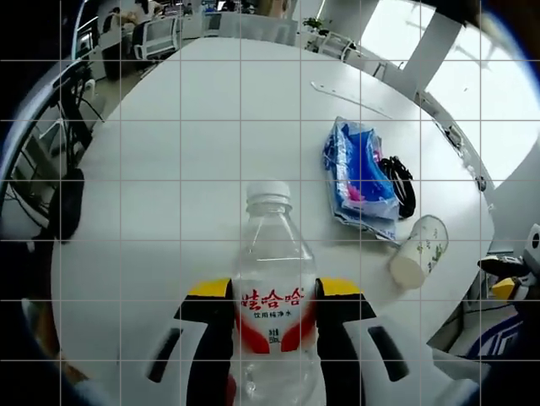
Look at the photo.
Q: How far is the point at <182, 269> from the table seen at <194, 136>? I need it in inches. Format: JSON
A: {"estimate_in": 6.7}
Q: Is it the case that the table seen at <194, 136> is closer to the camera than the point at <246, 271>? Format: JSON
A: {"estimate": false}
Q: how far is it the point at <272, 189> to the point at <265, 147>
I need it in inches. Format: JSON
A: {"estimate_in": 5.3}
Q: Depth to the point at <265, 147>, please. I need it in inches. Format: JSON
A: {"estimate_in": 8.9}
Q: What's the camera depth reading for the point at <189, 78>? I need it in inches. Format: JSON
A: {"estimate_in": 11.6}
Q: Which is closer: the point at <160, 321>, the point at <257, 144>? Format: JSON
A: {"estimate": "point at <160, 321>"}
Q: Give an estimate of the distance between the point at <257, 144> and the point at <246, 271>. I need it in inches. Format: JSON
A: {"estimate_in": 7.0}
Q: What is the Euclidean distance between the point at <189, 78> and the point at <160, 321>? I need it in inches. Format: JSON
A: {"estimate_in": 17.1}
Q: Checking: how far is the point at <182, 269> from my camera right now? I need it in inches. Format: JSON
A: {"estimate_in": 5.3}
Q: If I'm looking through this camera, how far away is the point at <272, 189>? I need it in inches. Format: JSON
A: {"estimate_in": 4.2}
